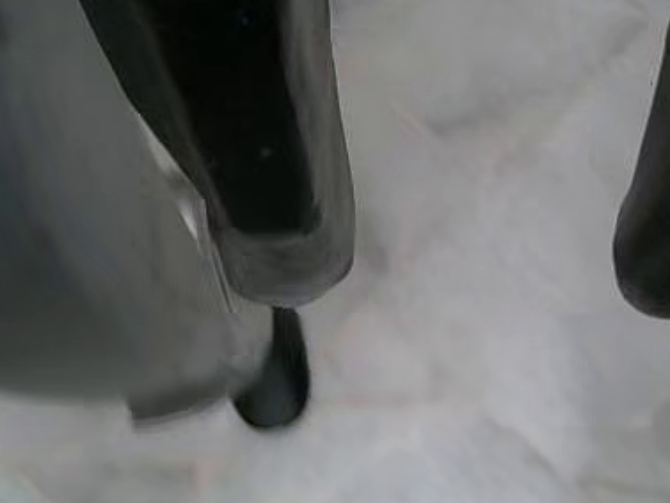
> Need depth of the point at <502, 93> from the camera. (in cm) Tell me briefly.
The depth of the point at <502, 93> is 65 centimetres.
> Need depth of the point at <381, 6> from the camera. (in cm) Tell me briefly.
The depth of the point at <381, 6> is 67 centimetres.
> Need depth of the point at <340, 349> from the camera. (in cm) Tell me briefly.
The depth of the point at <340, 349> is 60 centimetres.
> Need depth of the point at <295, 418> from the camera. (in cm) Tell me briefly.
The depth of the point at <295, 418> is 59 centimetres.
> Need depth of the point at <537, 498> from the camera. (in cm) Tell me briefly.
The depth of the point at <537, 498> is 57 centimetres.
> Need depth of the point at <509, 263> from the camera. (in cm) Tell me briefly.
The depth of the point at <509, 263> is 61 centimetres.
